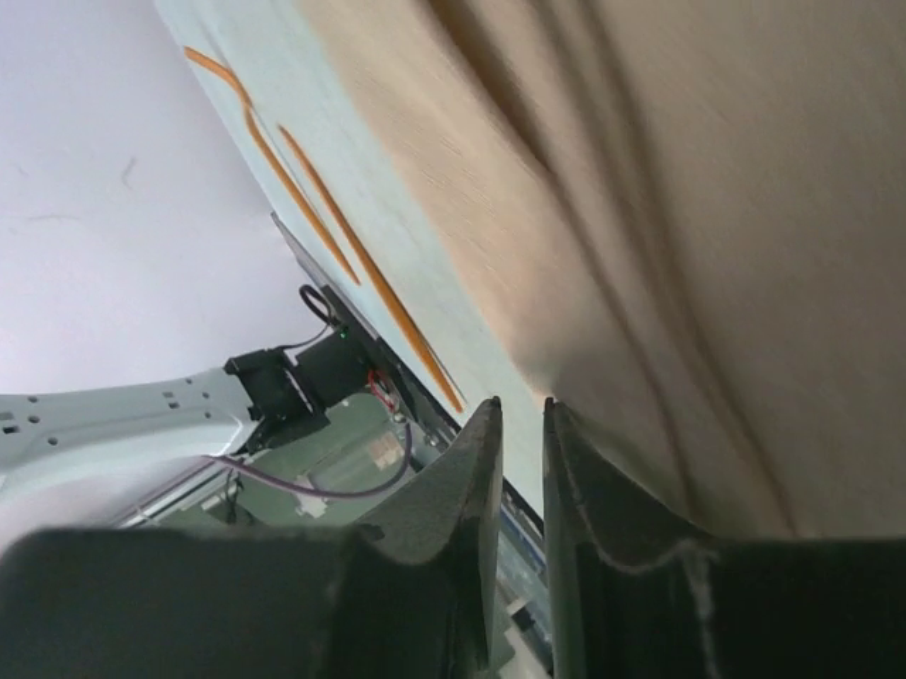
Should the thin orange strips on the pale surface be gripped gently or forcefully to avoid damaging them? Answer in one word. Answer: Gently
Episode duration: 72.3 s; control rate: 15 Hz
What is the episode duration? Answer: The episode duration is 72.3 s.
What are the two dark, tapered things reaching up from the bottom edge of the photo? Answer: They are the fingers of the gripper.
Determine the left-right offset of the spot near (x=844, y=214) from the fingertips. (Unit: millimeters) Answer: right by 35 mm
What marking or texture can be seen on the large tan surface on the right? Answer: It has long, darker brown lines running along it.
